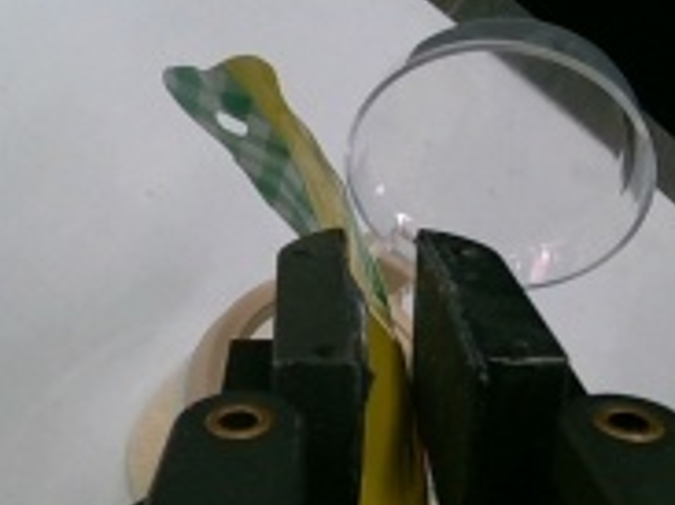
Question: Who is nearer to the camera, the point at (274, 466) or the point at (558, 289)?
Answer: the point at (274, 466)

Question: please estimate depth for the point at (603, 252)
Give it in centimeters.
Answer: 21.9 centimeters

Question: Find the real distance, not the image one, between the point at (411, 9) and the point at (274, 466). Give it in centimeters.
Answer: 42.0 centimeters

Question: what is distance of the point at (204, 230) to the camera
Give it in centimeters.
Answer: 33.9 centimeters

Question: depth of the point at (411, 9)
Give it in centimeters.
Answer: 45.5 centimeters

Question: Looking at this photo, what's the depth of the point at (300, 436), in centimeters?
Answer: 7.1 centimeters

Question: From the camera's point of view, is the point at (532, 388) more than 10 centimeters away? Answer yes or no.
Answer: no

